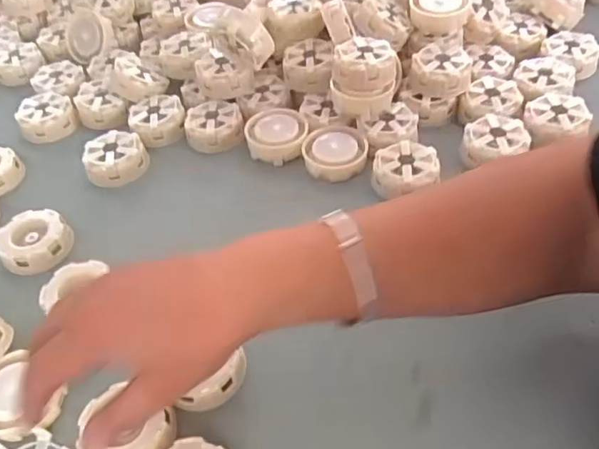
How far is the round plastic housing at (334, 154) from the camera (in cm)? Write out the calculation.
Edges: (301, 152), (368, 152)
True size ≈ 6.6 cm
Size in the image = 368 - 301 = 67 px
Focal length ≈ 530 px
Depth = focal length · true size / size in the image = 530 · 6.6 / 67 = 52.2 cm
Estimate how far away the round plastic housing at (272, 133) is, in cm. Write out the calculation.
Edges: (244, 133), (308, 133)
True size ≈ 6.6 cm
Size in the image = 308 - 244 = 64 px
Depth = focal length · true size / size in the image = 530 · 6.6 / 64 = 54.7 cm
